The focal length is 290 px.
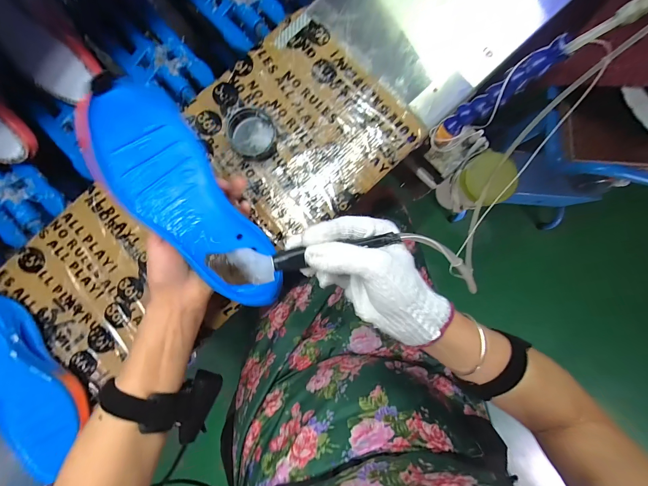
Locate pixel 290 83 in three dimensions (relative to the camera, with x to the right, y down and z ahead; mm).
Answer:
(-44, -213, 389)

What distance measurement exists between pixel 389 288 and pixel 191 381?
265mm

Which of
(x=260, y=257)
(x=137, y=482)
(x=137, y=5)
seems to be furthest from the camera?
(x=137, y=5)

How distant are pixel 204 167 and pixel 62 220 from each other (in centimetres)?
23.5

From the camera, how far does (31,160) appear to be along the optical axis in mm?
411

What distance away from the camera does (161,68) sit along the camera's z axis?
1.358 feet

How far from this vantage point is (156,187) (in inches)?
11.04

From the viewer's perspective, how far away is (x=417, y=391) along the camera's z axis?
1.166ft

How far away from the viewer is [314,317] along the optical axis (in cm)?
46.2

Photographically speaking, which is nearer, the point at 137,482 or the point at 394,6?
the point at 137,482

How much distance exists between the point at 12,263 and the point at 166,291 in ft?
0.815

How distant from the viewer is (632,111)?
0.549 meters

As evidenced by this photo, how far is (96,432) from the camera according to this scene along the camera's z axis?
26.5 centimetres

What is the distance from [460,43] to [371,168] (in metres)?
1.266

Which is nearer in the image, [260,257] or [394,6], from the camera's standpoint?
[260,257]

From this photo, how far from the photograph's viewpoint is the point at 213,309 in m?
0.374

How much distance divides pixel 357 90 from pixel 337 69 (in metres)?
0.040

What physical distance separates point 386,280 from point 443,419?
0.204 m

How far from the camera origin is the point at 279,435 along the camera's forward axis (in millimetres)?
343

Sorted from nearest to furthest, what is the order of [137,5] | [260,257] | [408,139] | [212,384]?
[260,257] → [212,384] → [408,139] → [137,5]

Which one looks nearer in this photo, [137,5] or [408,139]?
[408,139]

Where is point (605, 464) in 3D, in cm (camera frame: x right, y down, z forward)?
(24.4, 19.2, 25.3)

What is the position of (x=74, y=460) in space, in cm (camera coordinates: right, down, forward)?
(-22.0, 19.2, 25.7)
